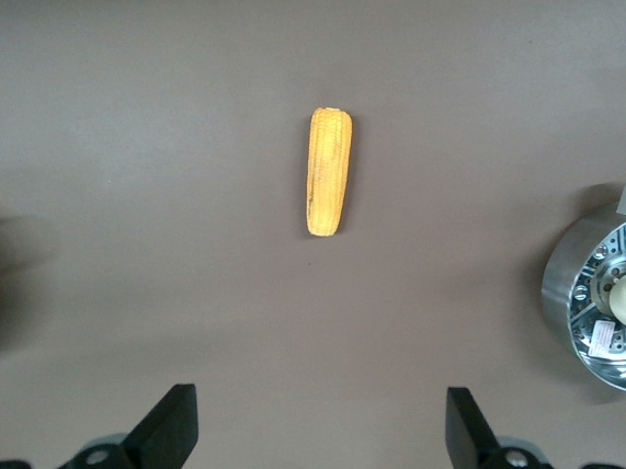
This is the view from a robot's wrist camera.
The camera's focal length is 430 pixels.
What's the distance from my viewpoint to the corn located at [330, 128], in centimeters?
about 49.9 cm

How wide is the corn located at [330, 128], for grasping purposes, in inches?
about 1.8 in

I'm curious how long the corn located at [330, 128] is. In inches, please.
about 6.0 in

